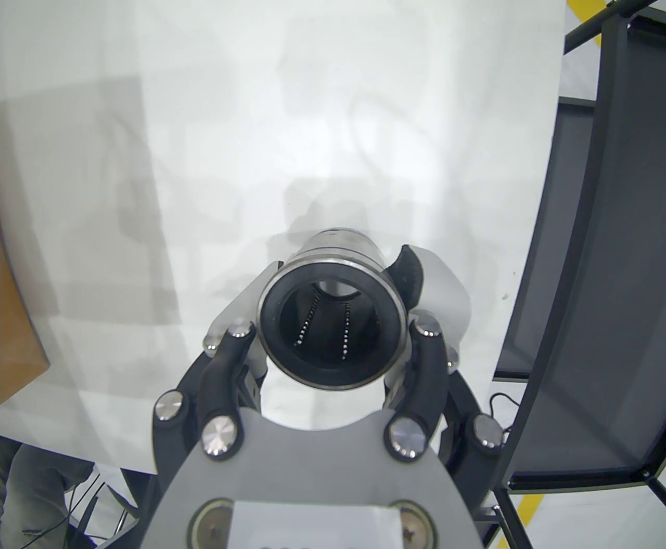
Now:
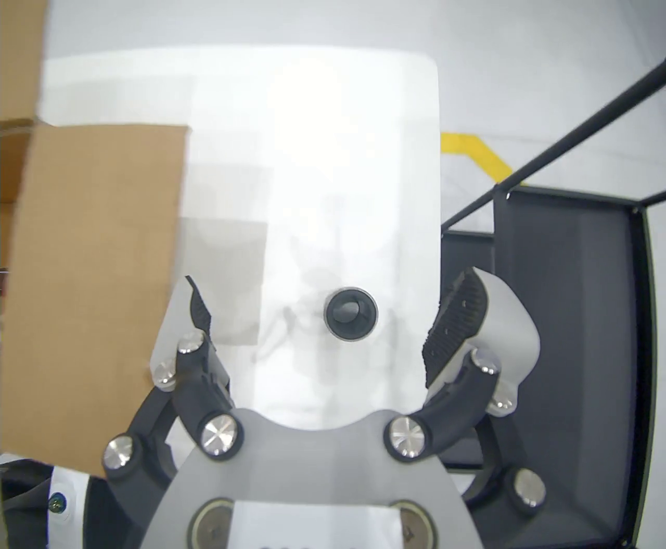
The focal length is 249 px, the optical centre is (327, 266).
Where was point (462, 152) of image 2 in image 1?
out of view
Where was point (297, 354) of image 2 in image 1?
hidden
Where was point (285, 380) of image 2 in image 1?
hidden
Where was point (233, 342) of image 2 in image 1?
[142, 320]
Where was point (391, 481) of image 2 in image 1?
on the gripper
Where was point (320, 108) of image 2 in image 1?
out of view
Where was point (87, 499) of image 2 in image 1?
hidden
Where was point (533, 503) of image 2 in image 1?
on the gripper
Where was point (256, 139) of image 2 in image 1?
out of view
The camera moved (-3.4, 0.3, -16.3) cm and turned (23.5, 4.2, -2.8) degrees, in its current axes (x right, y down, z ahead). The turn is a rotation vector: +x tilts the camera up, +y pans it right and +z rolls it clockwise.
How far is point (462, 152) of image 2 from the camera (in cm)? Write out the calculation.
Match in image 1: out of view, so can't triangulate
Depth ≈ 99.8 cm
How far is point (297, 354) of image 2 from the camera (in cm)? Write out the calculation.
Match in image 1: hidden, so can't triangulate
Depth ≈ 29.5 cm
